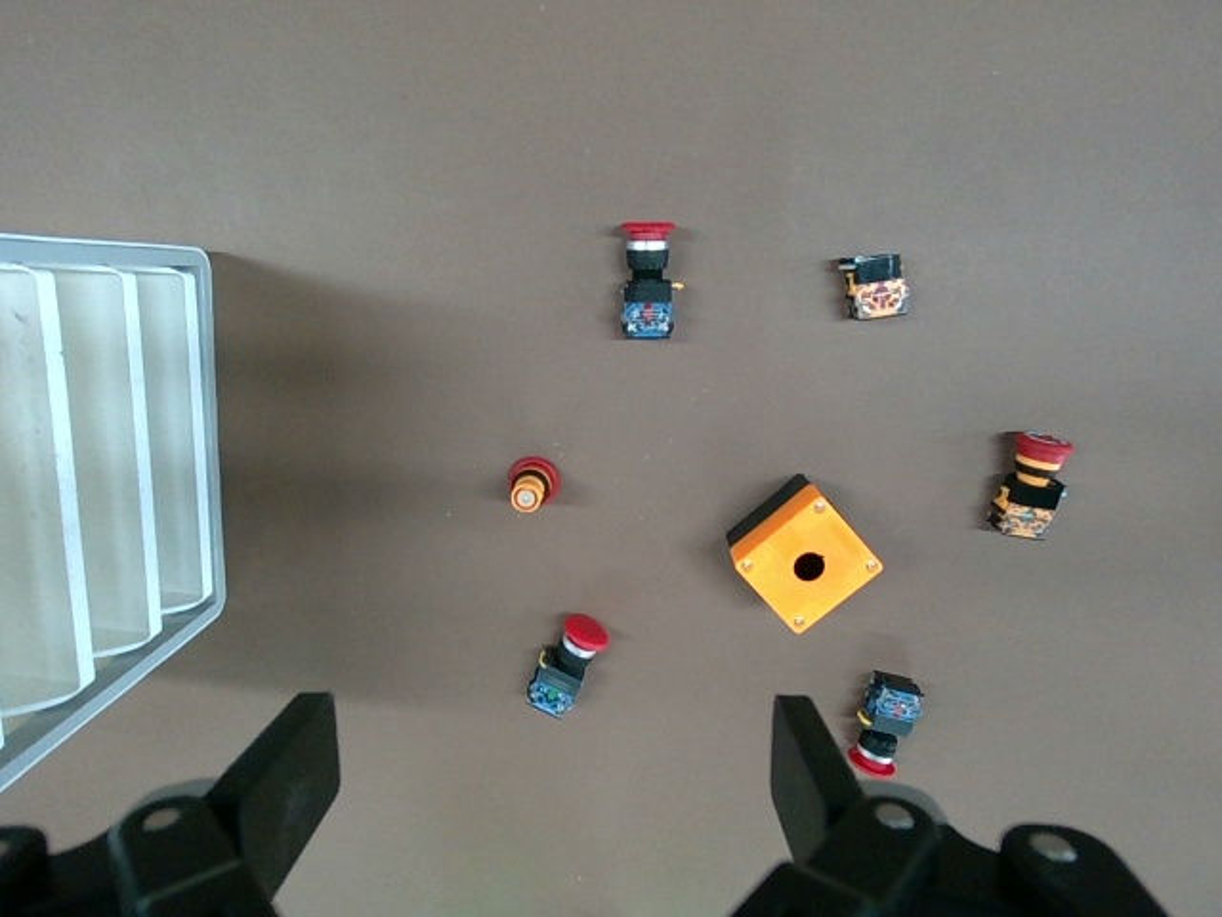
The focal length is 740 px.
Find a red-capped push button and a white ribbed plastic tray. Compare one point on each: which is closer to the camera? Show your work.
Red-capped push button: pixel (568, 661), depth ≈ 58.4 cm
White ribbed plastic tray: pixel (98, 480), depth ≈ 46.4 cm
Comparison: 46.4 < 58.4
Closer to the camera: white ribbed plastic tray
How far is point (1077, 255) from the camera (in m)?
0.518
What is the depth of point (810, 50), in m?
0.489
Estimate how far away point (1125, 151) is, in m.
0.500
